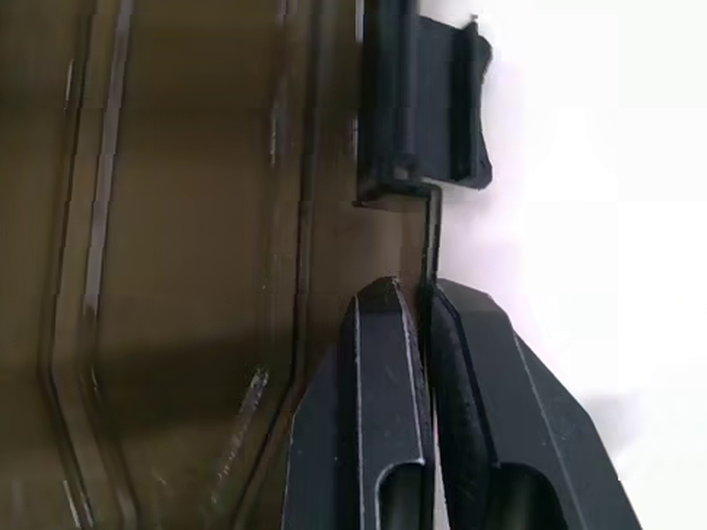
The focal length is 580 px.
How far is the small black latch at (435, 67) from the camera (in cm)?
11.3
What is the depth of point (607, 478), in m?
0.061
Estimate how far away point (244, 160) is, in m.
0.105
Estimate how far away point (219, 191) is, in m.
0.102
